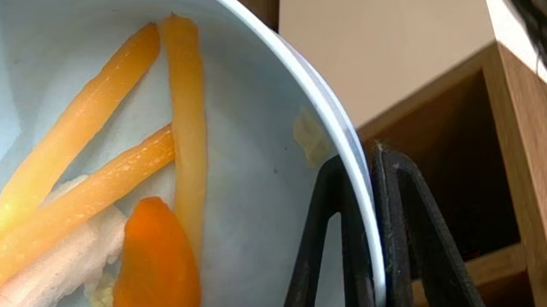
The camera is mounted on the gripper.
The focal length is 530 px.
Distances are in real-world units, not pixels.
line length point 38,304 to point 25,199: 3 centimeters
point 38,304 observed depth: 13 centimeters
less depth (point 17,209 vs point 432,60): Point 17,209
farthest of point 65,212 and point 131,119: Point 131,119
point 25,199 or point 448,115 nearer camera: Point 25,199
